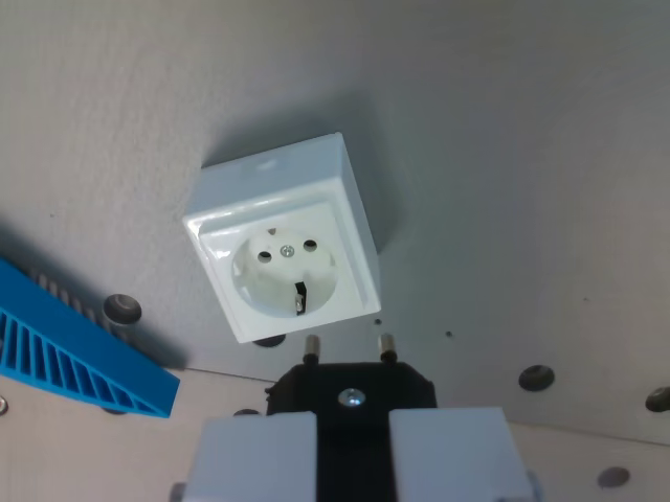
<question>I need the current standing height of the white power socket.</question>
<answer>0.050 meters</answer>
